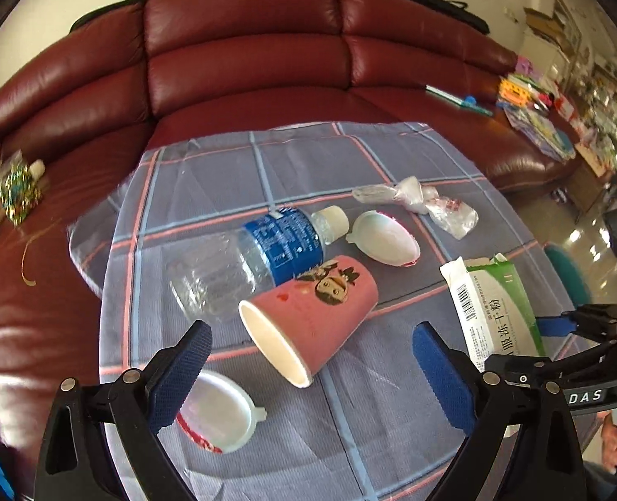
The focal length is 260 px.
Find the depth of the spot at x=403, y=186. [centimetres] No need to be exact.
27

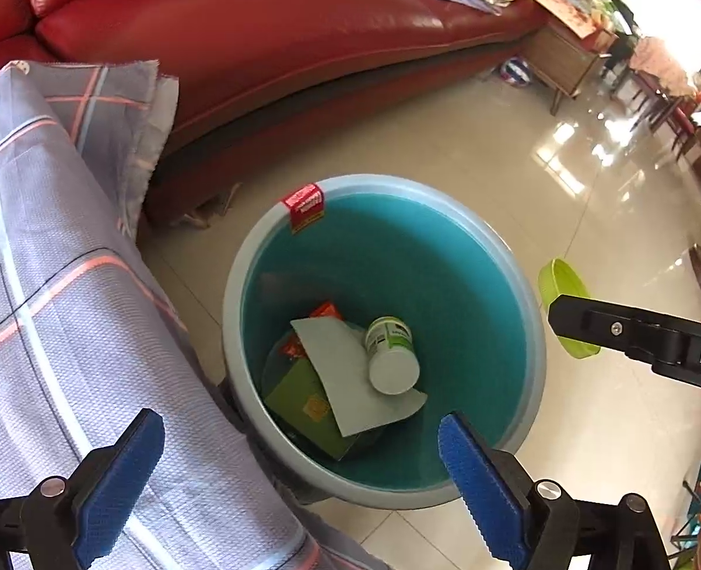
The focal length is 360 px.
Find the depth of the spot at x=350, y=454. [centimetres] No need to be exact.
33

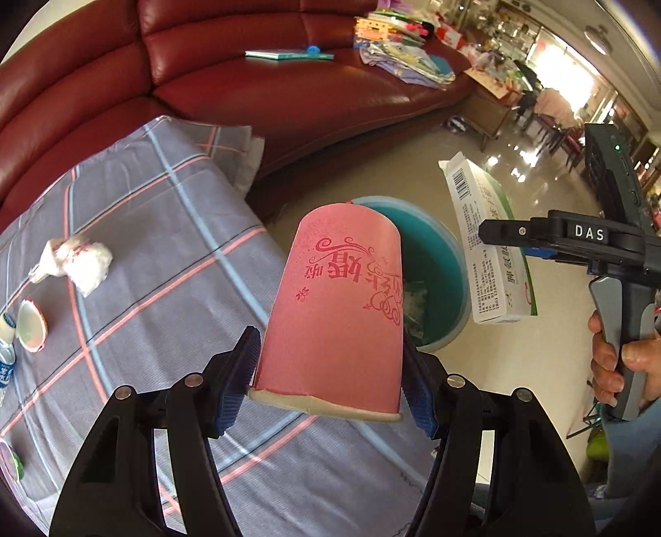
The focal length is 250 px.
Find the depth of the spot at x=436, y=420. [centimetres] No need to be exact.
6

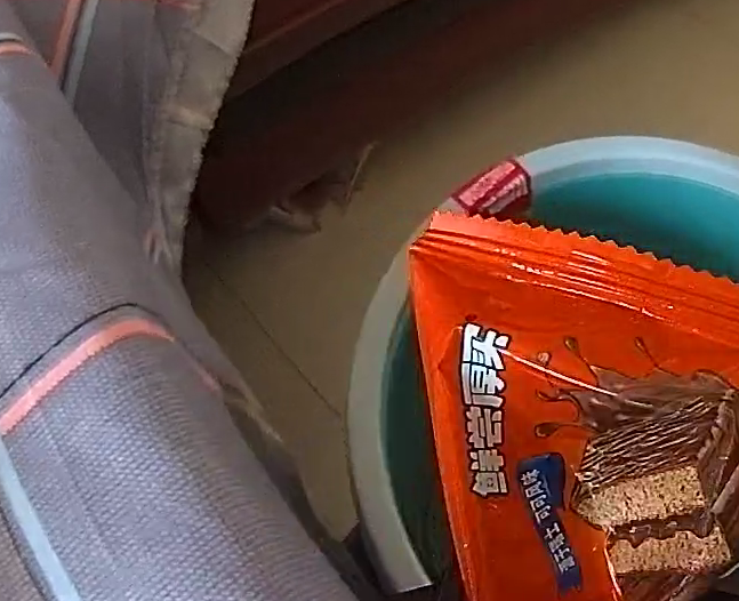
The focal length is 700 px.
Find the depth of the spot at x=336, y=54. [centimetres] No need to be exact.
52

